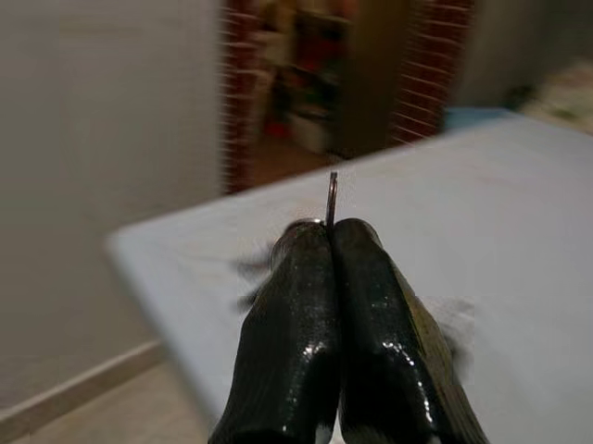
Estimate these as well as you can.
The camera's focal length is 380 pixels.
Query: Depth to point 246,239, please.
A) 0.483 m
B) 0.285 m
C) 0.817 m
D) 0.169 m
Result: B) 0.285 m
Query: Depth to point 190,322, please.
A) 0.105 m
B) 0.051 m
C) 0.218 m
D) 0.024 m
Result: C) 0.218 m
Query: Depth to point 260,240, please.
A) 0.285 m
B) 0.485 m
Result: A) 0.285 m
Query: Depth to point 239,53, please.
A) 0.413 m
B) 0.811 m
C) 1.594 m
Result: B) 0.811 m
